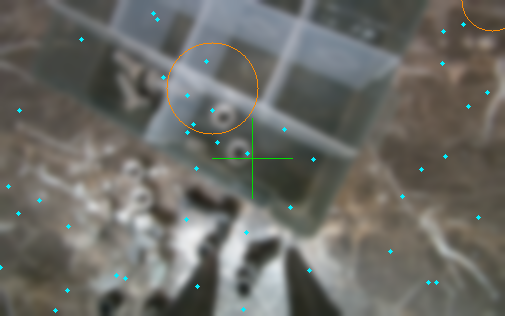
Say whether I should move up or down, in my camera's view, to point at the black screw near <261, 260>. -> Direction: down.
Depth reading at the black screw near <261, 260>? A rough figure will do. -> The black screw near <261, 260> sits about 17 cm away.
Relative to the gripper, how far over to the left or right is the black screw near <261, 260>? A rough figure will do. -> 1 cm right, more or less.
